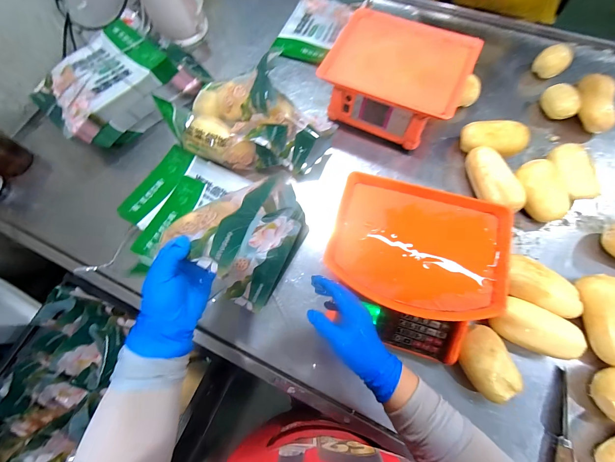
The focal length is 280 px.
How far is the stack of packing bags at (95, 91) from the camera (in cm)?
70.2
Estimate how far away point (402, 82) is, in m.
0.60
